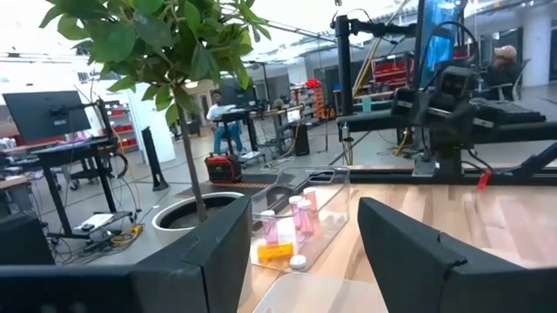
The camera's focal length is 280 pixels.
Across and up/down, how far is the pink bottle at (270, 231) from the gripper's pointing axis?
The gripper should go 1.2 inches left and 9.7 inches down.
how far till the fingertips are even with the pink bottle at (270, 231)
Estimated 13.6 inches.
